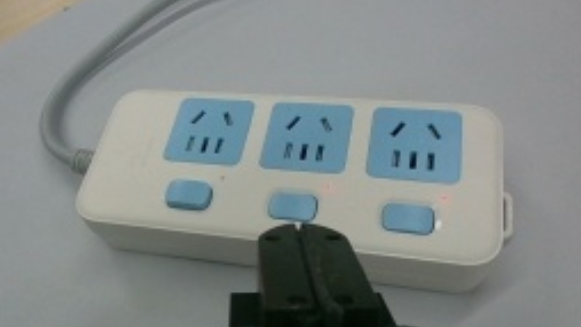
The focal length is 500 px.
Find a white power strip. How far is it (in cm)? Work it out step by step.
Position in the image: (220, 168)
Endpoints: (89, 175), (509, 201)
Size in pixels = sqrt((509 - 89)^2 + (201 - 175)^2) = 421 px
Physical size: about 16.6 cm
Depth = focal length * physical size / size in pixels = 500 * 16.6 / 421 = 19.7 cm
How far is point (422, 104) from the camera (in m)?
0.200
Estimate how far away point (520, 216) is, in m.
0.206
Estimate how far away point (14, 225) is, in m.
0.244
